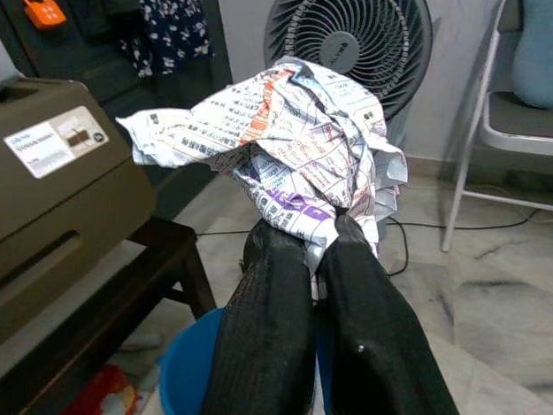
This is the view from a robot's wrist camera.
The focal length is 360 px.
**Question:** camera to the point at 304,42 distance pls
Roughly is fine. Write numbers in words.
**Answer:** twenty-two inches

**Question:** What distance separates the point at 338,126 from the camera? Roughly is fine. Write numbers in words.
**Answer:** four inches

**Question:** So how far away from us is the point at 99,278 in this picture? Roughly is fine. Write numbers in words.
**Answer:** twenty-one inches

**Question:** Does the point at 35,57 or the point at 309,271 sit farther from the camera?
**Answer:** the point at 35,57

**Question:** quick q: the point at 434,317 under 20 inches from the cam? Answer yes or no.
**Answer:** no

**Question:** Taking 10 inches as the threshold, is the point at 448,302 beyond it from the camera? Answer yes or no.
**Answer:** yes

